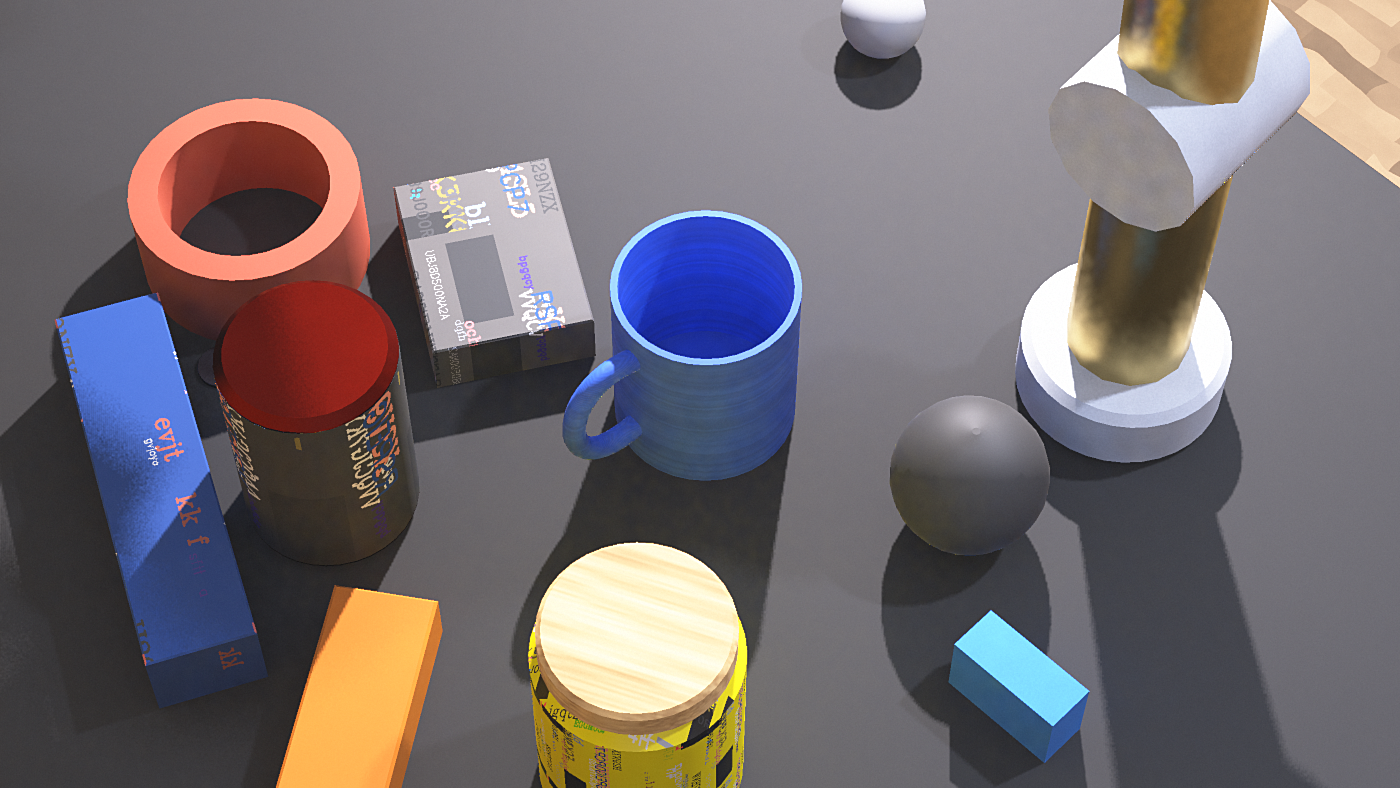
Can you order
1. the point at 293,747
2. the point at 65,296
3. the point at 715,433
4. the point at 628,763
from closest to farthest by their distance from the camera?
the point at 628,763, the point at 293,747, the point at 715,433, the point at 65,296

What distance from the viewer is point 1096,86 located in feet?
3.432

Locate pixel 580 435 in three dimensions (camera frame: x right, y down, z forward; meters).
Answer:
(-0.049, 0.017, 1.159)

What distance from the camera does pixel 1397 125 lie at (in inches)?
98.02

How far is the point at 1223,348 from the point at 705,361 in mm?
233

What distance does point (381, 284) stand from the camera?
1.265 m

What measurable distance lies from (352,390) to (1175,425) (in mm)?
351

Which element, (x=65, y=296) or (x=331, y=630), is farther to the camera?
(x=65, y=296)

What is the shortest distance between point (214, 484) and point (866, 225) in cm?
31.9

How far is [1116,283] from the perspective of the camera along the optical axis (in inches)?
44.91

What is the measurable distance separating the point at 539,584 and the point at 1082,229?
30.8cm

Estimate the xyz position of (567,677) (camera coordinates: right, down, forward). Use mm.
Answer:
(-48, 104, 1022)

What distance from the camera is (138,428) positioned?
3.858 ft

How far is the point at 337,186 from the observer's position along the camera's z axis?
1.236 metres

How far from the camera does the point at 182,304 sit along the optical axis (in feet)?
4.049

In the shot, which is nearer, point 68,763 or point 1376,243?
point 68,763

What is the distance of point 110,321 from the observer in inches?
47.53
